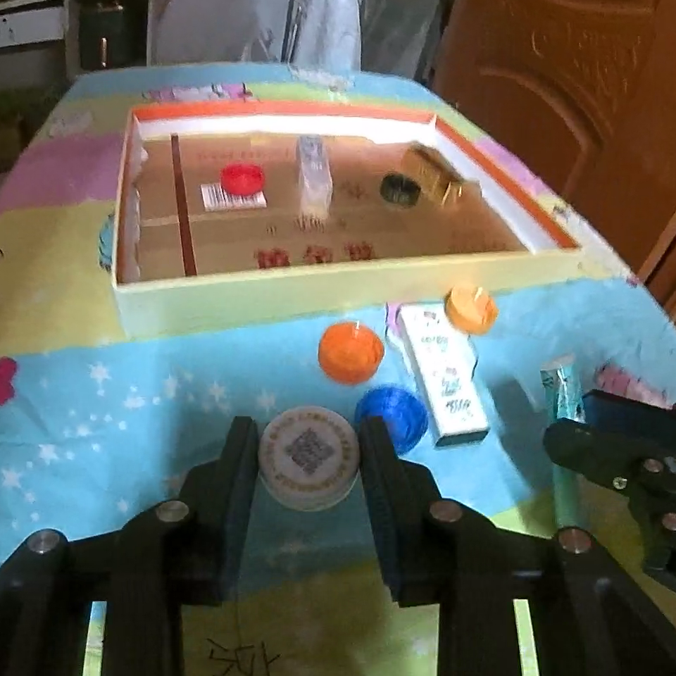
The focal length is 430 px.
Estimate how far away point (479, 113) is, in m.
0.906
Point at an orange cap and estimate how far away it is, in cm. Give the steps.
Position in the image: (352, 351)
Edge pixels: (321, 338), (377, 367)
Apparent size = √((377 - 321)² + (367 - 338)²) = 63 px
Real size ≈ 2.9 cm
Distance = focal length × real size / apparent size = 430 × 2.9 / 63 = 19.8 cm
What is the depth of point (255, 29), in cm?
170.5
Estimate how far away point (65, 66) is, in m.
1.261
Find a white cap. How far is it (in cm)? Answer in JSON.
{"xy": [309, 448], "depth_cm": 11.7}
